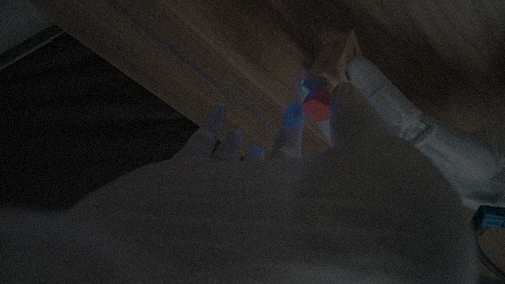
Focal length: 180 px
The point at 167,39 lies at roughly 0.33 meters from the camera.
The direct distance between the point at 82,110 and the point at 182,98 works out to 0.27 meters.
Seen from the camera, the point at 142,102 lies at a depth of 0.54 meters.
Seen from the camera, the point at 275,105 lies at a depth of 0.35 meters.
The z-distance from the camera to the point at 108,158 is 0.49 meters.
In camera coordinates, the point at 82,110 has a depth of 0.48 meters.
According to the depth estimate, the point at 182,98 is 0.48 meters from the camera.
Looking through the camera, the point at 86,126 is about 0.48 meters away.
